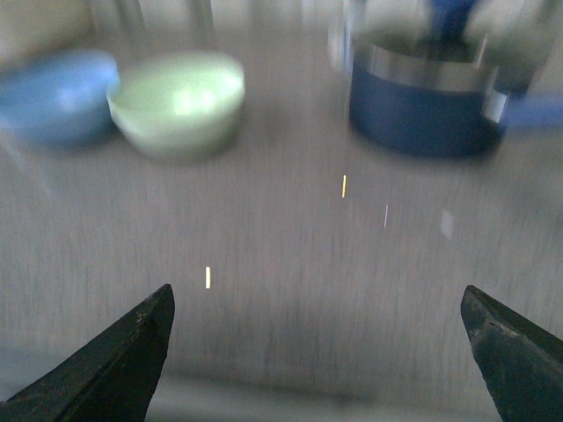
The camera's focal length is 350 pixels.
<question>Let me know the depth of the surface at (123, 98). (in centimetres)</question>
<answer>Estimated at 35.6 cm.</answer>
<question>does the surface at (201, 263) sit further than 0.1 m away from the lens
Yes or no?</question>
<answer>Yes</answer>
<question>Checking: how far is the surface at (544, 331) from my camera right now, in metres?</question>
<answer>It's roughly 0.079 m from the lens.</answer>
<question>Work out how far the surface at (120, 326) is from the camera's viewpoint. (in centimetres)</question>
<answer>Around 7.9 cm.</answer>
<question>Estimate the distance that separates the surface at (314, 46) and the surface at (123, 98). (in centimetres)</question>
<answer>~33.5 cm</answer>
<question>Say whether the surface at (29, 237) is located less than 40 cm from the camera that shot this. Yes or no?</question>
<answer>Yes</answer>
